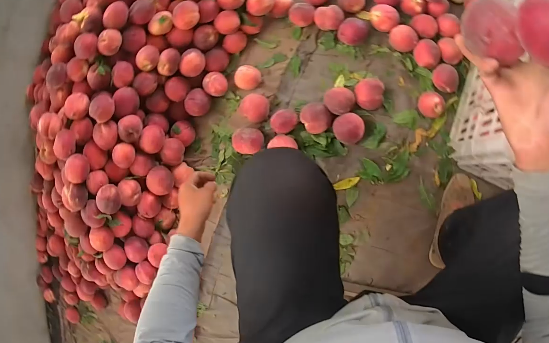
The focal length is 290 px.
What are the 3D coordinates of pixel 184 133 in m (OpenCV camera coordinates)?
(-0.241, -0.099, 0.742)

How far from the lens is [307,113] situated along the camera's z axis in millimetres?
670

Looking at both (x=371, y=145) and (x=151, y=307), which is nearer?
(x=151, y=307)

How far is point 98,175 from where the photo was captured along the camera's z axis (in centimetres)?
64.9

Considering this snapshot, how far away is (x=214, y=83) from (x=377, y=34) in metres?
0.44

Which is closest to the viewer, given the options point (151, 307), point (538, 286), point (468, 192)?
point (538, 286)

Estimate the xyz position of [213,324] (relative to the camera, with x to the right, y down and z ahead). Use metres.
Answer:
(-0.197, 0.451, 0.766)

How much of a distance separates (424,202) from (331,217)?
0.42m

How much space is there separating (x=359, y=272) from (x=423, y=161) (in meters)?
0.33

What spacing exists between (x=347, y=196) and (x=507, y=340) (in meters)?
0.49

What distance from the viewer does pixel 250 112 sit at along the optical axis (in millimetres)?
700

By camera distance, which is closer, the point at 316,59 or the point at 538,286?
the point at 538,286

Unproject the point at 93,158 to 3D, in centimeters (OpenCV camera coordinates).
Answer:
(-47.4, -3.4, 64.5)

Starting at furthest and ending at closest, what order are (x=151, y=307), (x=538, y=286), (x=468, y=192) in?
1. (x=468, y=192)
2. (x=151, y=307)
3. (x=538, y=286)

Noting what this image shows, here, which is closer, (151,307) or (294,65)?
(151,307)

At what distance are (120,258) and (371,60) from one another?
85.5 cm

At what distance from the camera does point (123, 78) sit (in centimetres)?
61.9

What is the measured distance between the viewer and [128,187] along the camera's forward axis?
666 millimetres

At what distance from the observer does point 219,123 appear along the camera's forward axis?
2.523 ft

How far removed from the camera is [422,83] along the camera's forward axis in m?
0.65

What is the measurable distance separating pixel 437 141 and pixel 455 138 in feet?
0.16

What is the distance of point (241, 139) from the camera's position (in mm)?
694

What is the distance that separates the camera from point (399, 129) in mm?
666
